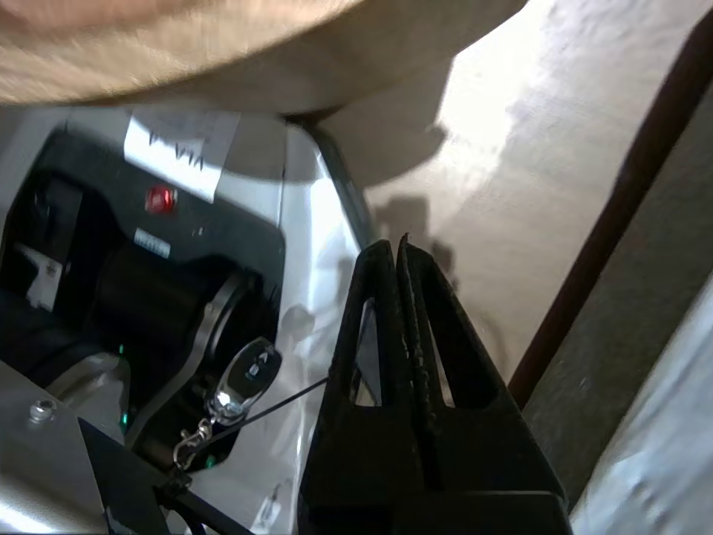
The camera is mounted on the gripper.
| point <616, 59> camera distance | 60 cm. |
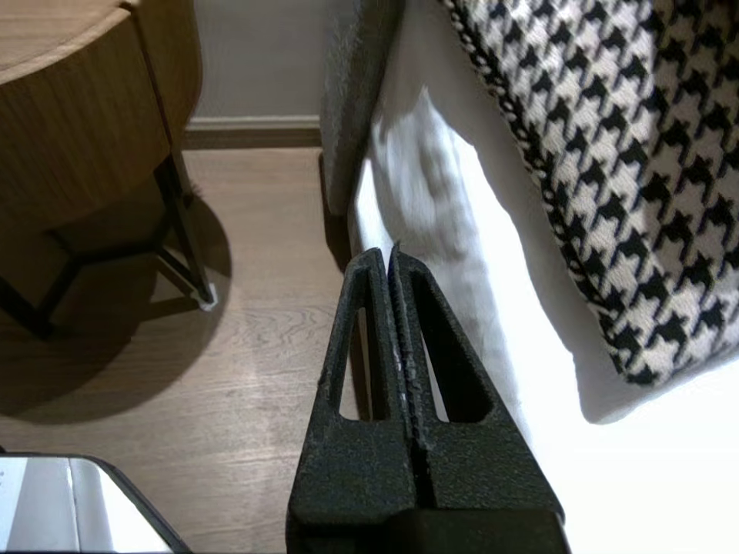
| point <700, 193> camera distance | 25 cm. |
